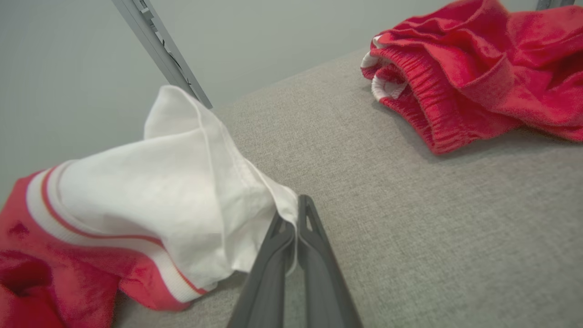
Seen from the camera, the surface at (468, 192) lies at a depth of 114 mm.
As far as I can tell, the surface at (232, 212) is 94 mm from the camera.
The depth of the surface at (421, 180) is 126 mm.
